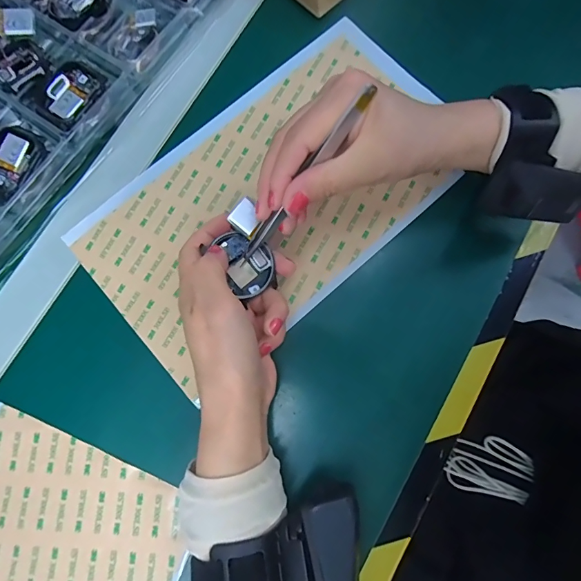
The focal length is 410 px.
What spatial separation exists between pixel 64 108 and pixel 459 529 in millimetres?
479

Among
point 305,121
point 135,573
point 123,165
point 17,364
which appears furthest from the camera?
point 123,165

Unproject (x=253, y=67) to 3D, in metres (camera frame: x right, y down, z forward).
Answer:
(-0.037, -0.223, 0.413)

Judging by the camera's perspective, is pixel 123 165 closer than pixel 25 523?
No

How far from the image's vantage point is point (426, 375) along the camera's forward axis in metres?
0.40

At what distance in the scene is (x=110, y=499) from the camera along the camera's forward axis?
279 mm

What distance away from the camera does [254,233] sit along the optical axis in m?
0.27

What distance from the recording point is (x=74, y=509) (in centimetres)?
27.9

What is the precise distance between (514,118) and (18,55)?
14.83 inches

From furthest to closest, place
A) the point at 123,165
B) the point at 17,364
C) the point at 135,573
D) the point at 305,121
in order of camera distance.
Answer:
the point at 123,165 → the point at 17,364 → the point at 135,573 → the point at 305,121

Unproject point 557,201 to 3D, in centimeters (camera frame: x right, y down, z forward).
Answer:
(16.9, -5.6, 26.1)

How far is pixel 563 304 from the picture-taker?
1.05 meters

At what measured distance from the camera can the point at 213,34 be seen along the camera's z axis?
0.36 meters

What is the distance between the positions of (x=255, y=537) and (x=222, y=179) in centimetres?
24.6

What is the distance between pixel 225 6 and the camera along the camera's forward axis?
35.8cm

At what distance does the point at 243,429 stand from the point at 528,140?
9.62 inches

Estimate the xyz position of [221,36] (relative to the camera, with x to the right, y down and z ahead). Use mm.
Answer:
(-60, -220, 358)

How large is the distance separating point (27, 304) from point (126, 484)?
0.499 ft

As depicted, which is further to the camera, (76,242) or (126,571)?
(76,242)

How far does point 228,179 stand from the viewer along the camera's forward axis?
12.87 inches

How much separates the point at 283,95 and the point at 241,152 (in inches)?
2.36

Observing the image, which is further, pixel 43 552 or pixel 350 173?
pixel 43 552

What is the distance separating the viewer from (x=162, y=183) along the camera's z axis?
32.6cm
